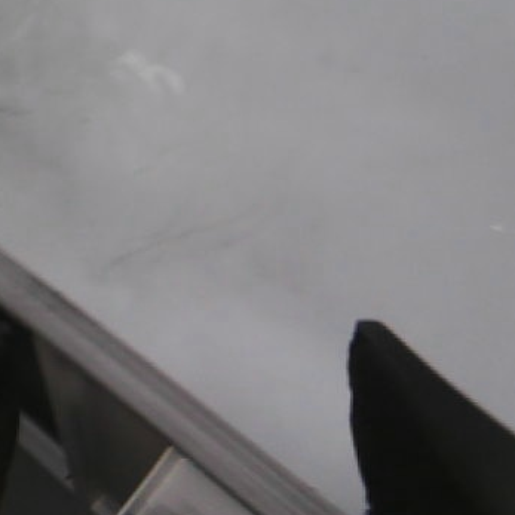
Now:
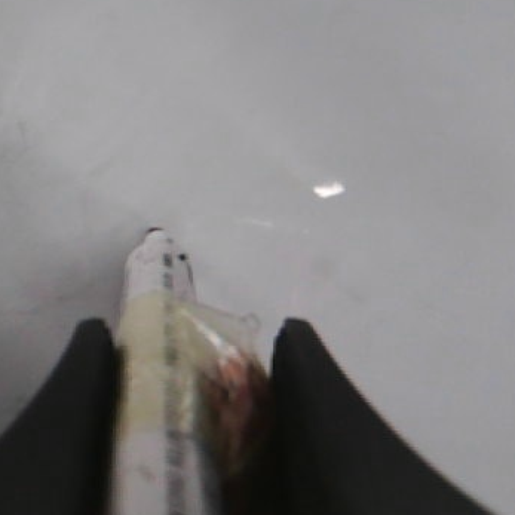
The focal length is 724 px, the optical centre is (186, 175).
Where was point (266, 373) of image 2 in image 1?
on the gripper
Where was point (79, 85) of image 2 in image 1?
out of view
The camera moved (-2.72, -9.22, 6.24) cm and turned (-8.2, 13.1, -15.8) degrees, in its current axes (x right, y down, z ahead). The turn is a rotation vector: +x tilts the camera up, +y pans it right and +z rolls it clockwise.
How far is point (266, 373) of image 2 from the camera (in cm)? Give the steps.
Match in image 1: it moves with the camera, so can't triangulate
Depth by eye ≈ 10.3 cm
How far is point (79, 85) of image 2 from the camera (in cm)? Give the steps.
Match in image 1: out of view, so can't triangulate
Depth by eye ≈ 19.0 cm
